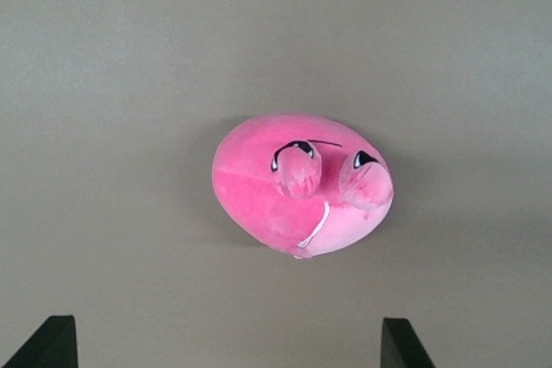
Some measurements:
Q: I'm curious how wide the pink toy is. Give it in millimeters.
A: 175 millimetres.
